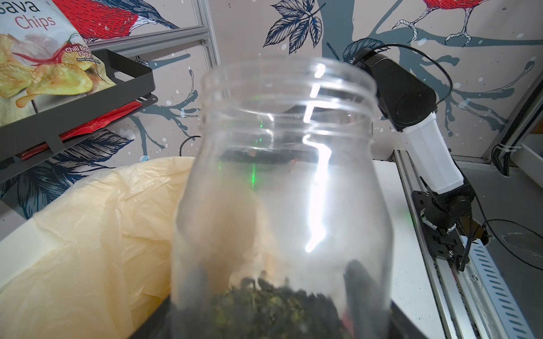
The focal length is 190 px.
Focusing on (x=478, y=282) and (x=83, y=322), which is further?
(x=478, y=282)

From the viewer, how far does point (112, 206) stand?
25.8cm

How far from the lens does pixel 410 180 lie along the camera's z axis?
2.033ft

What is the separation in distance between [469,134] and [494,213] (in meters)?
0.26

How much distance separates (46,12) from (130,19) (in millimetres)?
236

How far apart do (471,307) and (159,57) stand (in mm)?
927

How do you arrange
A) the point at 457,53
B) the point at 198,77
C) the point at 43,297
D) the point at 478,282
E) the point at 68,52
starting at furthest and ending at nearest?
1. the point at 198,77
2. the point at 457,53
3. the point at 478,282
4. the point at 68,52
5. the point at 43,297

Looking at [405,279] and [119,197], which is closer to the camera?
[119,197]

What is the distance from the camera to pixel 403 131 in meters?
0.30

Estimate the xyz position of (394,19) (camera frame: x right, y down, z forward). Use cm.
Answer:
(35.2, -39.0, 54.1)

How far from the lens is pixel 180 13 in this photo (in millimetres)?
613

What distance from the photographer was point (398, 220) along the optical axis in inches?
20.35

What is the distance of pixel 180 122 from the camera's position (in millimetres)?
680

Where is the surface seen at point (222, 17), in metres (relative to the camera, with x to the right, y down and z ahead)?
(-0.170, -0.488, 0.672)

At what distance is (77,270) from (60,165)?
0.29 m

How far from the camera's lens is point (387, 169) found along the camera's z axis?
0.67 m

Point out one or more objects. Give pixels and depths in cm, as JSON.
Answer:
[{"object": "dark greenish-black crumbly tea leaves", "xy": [273, 308], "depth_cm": 6.8}, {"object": "yellowish plastic bag liner", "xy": [88, 235], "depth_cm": 24.1}]

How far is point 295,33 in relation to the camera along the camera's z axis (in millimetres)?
630
